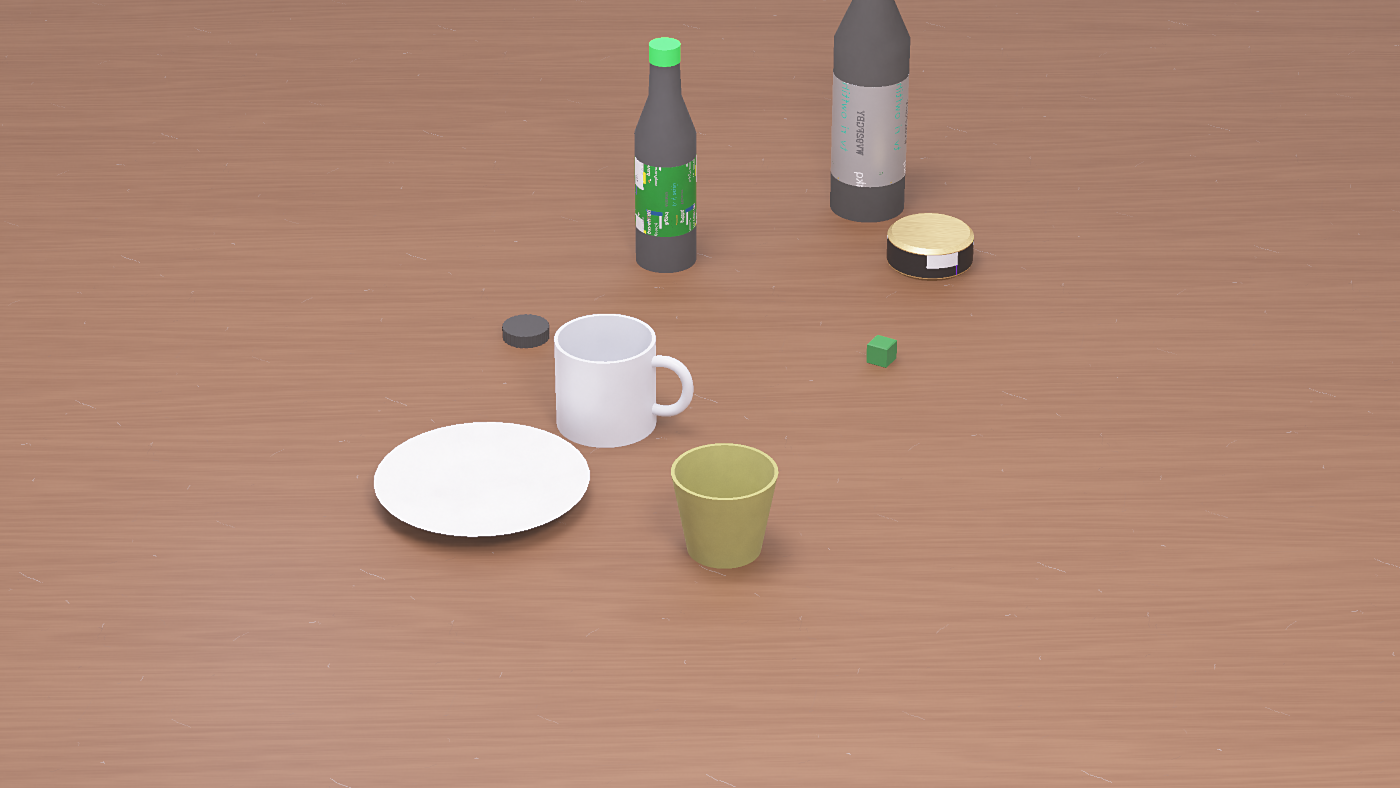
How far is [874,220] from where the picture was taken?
9.944ft

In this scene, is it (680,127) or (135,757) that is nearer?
(135,757)

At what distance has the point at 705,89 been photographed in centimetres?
331.0

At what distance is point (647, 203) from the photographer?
2906 mm

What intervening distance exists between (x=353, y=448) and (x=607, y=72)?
831mm

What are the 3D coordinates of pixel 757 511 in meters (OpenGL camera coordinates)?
(0.047, -0.097, -2.461)

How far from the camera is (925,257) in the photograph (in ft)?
9.539

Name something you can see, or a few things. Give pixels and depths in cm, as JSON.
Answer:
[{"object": "bottle", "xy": [665, 168], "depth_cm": 288.0}, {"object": "can", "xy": [930, 246], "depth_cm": 291.1}]

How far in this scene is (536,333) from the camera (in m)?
2.809

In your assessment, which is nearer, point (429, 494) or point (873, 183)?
point (429, 494)

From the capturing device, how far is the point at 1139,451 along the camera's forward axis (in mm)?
2650

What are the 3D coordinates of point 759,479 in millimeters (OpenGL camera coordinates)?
(50, -72, -2508)

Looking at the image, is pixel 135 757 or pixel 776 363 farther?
pixel 776 363

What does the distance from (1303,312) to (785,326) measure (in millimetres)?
498

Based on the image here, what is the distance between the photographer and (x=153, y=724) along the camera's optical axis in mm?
2304

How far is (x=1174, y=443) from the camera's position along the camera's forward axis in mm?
2661

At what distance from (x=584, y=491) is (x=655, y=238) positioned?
17.14 inches

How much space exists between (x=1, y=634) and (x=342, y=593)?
274mm
